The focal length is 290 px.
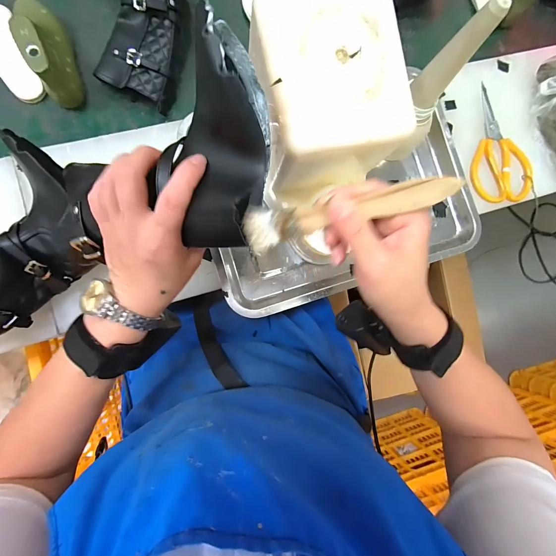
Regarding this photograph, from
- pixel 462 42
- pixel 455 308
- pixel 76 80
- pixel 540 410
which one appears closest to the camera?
pixel 462 42

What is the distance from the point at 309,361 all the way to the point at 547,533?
0.273 m

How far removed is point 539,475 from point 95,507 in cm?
31.5

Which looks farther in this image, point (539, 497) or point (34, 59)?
point (34, 59)

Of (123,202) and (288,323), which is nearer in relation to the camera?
(123,202)

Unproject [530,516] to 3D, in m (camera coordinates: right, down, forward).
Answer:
(0.168, 0.158, 0.189)

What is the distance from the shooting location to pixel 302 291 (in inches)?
15.38

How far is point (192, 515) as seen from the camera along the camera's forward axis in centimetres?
12.5

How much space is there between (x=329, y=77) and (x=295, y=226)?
0.479 ft

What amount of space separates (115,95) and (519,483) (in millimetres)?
651

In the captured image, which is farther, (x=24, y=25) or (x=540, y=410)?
(x=540, y=410)

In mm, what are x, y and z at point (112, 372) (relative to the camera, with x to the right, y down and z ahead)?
(-143, 82, 247)

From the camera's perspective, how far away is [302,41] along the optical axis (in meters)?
0.243

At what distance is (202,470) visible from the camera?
15.3 cm

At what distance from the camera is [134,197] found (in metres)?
0.207

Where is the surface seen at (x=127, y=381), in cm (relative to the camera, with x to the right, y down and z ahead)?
(-24.7, 16.9, 46.8)

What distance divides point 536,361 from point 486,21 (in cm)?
175.9

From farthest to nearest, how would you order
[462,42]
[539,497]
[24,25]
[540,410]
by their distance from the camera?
[540,410] > [24,25] > [462,42] > [539,497]

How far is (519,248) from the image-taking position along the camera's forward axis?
1.367 m

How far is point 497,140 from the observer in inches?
17.74

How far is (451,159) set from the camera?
43.0cm

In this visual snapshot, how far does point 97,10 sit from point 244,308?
0.513 metres

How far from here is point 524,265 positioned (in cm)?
139.1
